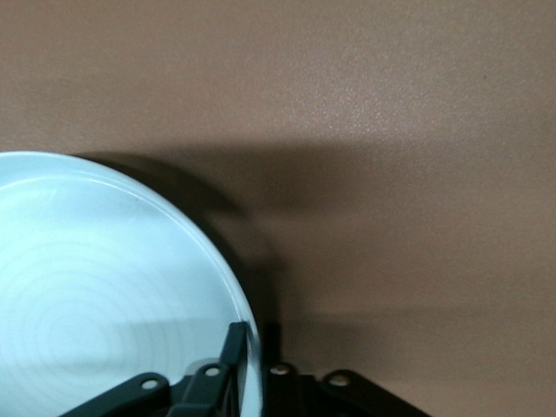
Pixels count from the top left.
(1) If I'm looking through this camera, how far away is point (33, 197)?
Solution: 15.8 centimeters
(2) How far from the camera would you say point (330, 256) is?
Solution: 15.0 centimeters
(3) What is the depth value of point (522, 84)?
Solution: 13.0 centimeters
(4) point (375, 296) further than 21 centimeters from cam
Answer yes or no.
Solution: no
